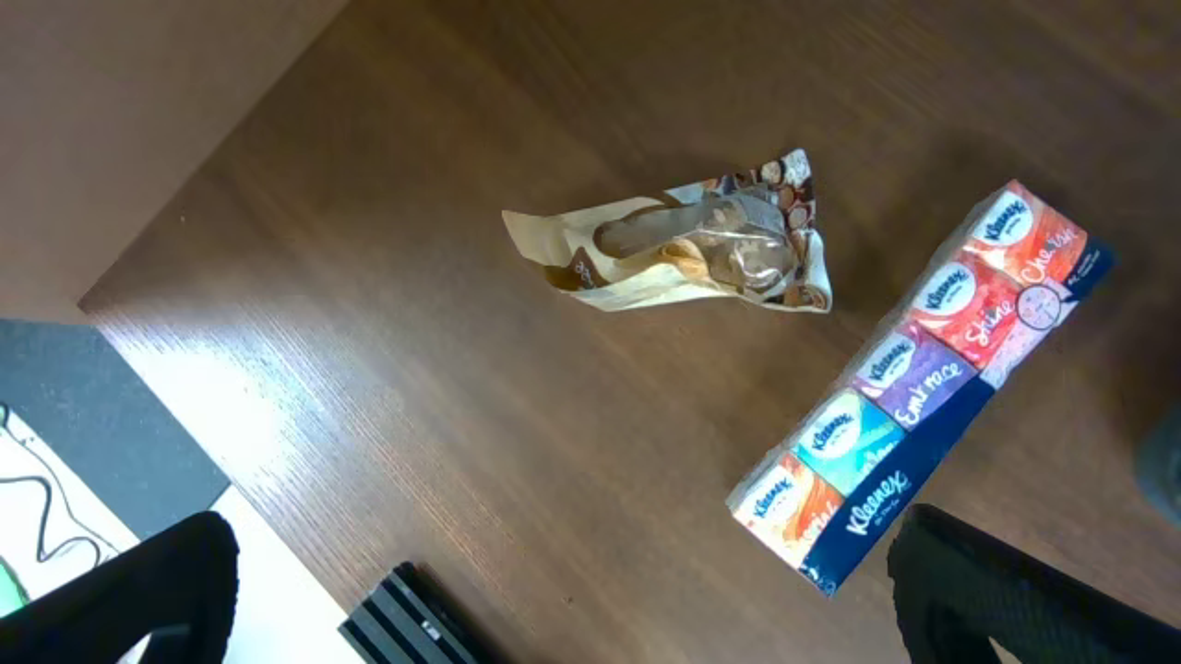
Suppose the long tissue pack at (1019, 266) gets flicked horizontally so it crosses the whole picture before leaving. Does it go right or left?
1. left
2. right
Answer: 1
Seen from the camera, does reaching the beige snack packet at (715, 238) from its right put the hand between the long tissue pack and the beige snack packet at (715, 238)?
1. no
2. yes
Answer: 2
